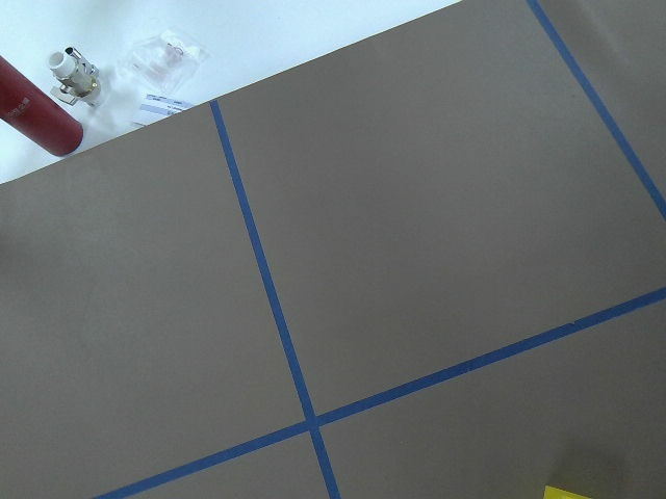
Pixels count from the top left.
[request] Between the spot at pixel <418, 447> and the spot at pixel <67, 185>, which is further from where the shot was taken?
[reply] spot at pixel <67, 185>
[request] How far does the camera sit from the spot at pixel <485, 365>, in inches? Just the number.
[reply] 18.4
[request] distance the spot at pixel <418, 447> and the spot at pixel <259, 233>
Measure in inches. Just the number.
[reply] 10.9
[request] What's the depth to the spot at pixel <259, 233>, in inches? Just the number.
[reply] 21.3
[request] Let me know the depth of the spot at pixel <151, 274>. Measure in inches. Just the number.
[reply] 21.6
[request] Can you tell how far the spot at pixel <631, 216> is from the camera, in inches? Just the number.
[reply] 19.1
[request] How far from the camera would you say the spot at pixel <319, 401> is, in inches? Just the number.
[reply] 18.9
